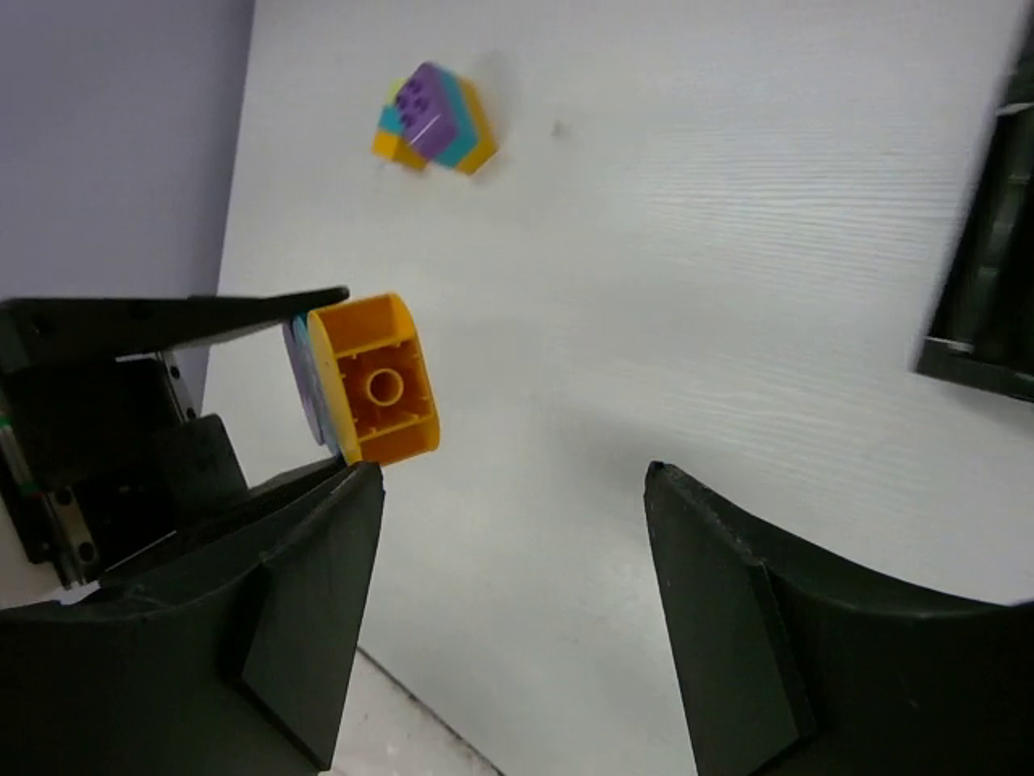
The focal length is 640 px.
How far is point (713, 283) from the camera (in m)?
0.348
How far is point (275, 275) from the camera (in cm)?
66.7
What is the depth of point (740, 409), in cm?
33.7
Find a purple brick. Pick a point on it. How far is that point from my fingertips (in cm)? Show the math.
Where the fingertips would meet: pixel (511, 474), depth ≈ 14.9 cm
Purple brick: pixel (422, 101), depth ≈ 42.7 cm
Ahead = object depth - fingertip depth = 42.7 - 14.9 = 27.8 cm
Right of the fingertips ≈ -6.0 cm
Down from the fingertips ≈ -21.2 cm
Total distance = √(ahead² + right² + down²) = √(27.8² + (-6.0)² + (-21.2)²) = 35.5 cm
